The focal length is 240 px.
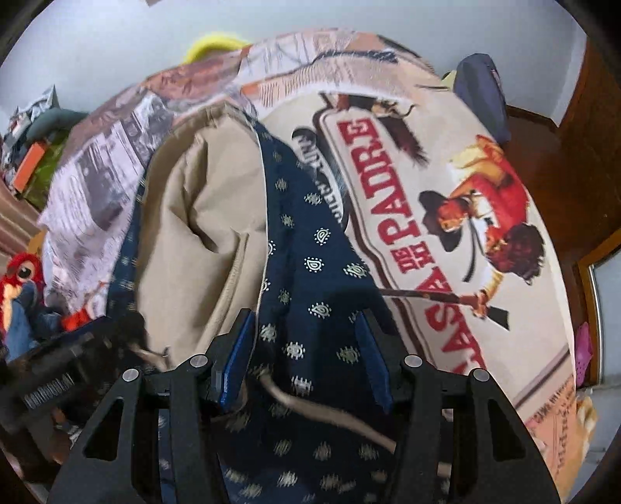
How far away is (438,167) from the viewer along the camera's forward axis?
19.3 cm

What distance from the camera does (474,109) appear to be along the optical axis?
690mm

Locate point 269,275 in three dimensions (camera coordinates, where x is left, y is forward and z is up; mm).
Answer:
(17, 123, -10)

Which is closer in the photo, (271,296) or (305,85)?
(271,296)

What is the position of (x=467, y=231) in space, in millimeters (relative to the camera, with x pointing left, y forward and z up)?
(-149, 179, 22)

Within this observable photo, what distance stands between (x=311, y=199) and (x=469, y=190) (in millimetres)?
160

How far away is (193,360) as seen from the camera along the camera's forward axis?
7.4 cm

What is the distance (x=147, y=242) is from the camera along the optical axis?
17.4 cm

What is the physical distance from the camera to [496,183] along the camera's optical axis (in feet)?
0.592

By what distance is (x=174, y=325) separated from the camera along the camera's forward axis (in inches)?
4.64

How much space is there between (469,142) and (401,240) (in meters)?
0.150

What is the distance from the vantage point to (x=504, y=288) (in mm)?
155

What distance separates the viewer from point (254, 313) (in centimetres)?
10.7

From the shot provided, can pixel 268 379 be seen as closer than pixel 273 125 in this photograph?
Yes

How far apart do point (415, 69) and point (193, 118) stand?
0.306m

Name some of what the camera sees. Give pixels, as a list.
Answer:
- beige cord [326, 411]
- dark backpack [481, 93]
- red plush toy [19, 279]

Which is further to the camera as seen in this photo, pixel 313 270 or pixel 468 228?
pixel 468 228
